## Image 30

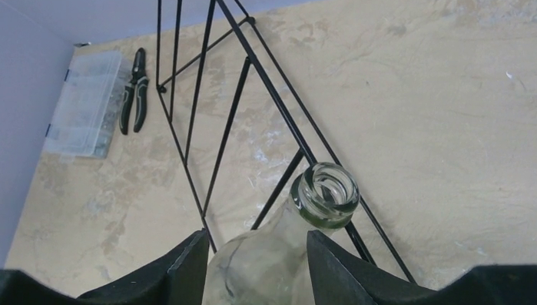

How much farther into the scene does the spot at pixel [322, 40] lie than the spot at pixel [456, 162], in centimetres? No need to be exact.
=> About 12 cm.
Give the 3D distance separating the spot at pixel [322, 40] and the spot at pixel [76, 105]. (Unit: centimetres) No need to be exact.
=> It comes to 47 cm.
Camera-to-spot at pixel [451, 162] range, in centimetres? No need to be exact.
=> Maybe 35 cm.
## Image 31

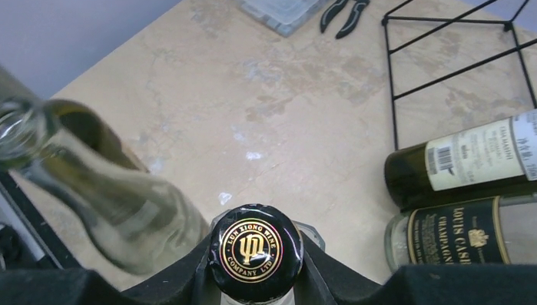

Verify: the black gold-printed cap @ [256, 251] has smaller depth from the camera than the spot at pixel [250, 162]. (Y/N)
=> Y
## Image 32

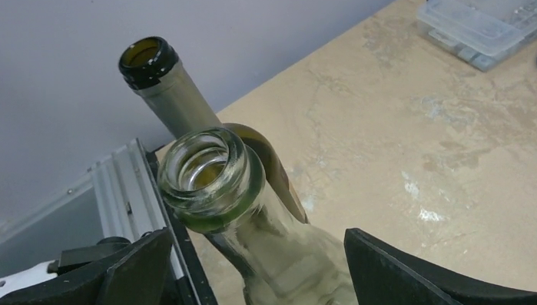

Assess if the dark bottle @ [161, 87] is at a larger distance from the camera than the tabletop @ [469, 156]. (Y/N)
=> N
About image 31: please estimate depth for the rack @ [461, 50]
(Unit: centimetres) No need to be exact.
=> That's 53 cm.
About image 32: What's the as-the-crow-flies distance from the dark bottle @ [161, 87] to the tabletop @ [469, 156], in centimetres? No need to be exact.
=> ~36 cm
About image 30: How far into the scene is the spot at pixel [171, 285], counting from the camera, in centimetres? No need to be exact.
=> Estimated at 8 cm.
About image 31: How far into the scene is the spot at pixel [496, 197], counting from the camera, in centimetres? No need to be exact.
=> I'd say 29 cm.
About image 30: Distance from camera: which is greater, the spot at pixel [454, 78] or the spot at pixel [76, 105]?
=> The spot at pixel [76, 105] lies farther out.
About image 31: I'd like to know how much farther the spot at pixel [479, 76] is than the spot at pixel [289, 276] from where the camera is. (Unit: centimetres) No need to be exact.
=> 40 cm.
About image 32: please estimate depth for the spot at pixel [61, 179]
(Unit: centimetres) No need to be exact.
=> It's 54 cm away.
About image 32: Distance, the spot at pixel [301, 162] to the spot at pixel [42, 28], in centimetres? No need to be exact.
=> 36 cm
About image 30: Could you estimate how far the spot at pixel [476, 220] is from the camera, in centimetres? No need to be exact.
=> I'd estimate 33 cm.
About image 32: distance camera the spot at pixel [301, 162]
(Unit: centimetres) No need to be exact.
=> Depth: 45 cm.
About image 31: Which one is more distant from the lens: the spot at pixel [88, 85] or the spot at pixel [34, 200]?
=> I'd go with the spot at pixel [88, 85].
